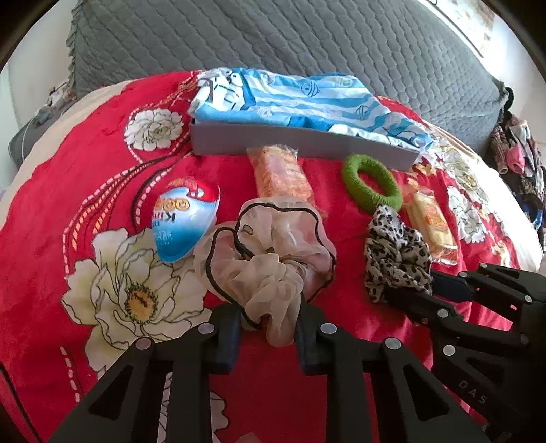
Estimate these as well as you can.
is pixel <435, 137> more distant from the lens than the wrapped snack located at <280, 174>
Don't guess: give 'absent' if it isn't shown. yes
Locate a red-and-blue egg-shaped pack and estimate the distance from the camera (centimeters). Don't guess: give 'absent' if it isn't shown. <186, 222>, 12.6 cm
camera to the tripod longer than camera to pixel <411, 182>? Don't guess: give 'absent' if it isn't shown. absent
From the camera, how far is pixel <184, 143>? It's roughly 22.6 cm from the lens.
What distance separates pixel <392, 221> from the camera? I'd estimate 14.4 cm.
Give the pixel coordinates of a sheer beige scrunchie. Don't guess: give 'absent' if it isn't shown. <270, 269>
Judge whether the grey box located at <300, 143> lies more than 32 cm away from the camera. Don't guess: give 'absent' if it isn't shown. no
